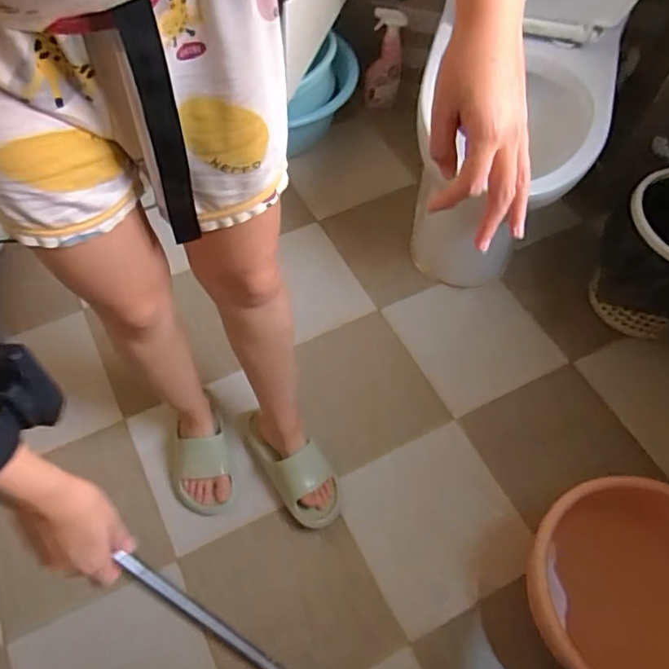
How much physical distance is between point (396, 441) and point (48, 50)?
2.829 feet

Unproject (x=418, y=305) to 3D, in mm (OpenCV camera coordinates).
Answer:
(203, -71, 1404)

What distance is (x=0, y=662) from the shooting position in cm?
88.3

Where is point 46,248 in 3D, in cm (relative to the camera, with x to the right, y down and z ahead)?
(-29.2, -8.7, 54.8)

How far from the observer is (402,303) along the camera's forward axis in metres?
1.409

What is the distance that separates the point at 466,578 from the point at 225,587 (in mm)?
419

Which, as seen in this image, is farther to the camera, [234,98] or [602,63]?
[602,63]

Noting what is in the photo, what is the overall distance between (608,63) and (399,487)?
36.04 inches

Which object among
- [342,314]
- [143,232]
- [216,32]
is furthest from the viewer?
[342,314]

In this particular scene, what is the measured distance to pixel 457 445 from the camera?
1.117 m

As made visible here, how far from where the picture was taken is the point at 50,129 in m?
0.475

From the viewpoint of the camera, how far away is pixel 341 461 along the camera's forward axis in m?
1.069

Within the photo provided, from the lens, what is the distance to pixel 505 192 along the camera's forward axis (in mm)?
429

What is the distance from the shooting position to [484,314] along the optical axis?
1.334m

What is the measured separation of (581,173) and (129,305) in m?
0.834

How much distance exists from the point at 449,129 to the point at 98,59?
29.0cm

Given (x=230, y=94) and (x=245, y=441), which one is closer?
(x=230, y=94)

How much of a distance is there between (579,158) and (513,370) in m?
0.443

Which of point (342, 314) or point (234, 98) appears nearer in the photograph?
point (234, 98)

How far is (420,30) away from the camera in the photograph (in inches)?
56.84

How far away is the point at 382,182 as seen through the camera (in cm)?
149.0

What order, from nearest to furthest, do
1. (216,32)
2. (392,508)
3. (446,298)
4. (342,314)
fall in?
(216,32), (392,508), (342,314), (446,298)

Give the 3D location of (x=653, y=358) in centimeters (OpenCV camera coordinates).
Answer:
(64.4, 5.2, 117.7)
